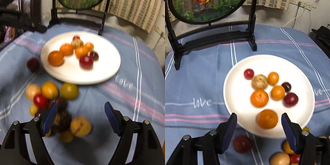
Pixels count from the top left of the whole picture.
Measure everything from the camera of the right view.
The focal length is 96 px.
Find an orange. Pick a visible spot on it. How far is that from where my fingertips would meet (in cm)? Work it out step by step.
Where the fingertips would meet: pixel (258, 114), depth ≈ 13.1 cm
Orange: pixel (267, 119), depth ≈ 19.0 cm
Forward = object depth − fingertip depth = 19.0 − 13.1 = 5.9 cm
Right of the fingertips ≈ 1.9 cm
Down from the fingertips ≈ 2.5 cm
Straight-line distance = √(forward² + right² + down²) = √(5.9² + 1.9² + 2.5²) = 6.7 cm
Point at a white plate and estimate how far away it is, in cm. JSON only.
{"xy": [235, 87], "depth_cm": 25.0}
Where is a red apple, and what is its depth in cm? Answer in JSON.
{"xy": [242, 143], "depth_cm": 16.5}
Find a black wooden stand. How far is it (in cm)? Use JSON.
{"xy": [212, 36], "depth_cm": 31.3}
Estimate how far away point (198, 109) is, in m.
0.212
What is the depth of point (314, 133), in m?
0.219
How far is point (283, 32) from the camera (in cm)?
47.3
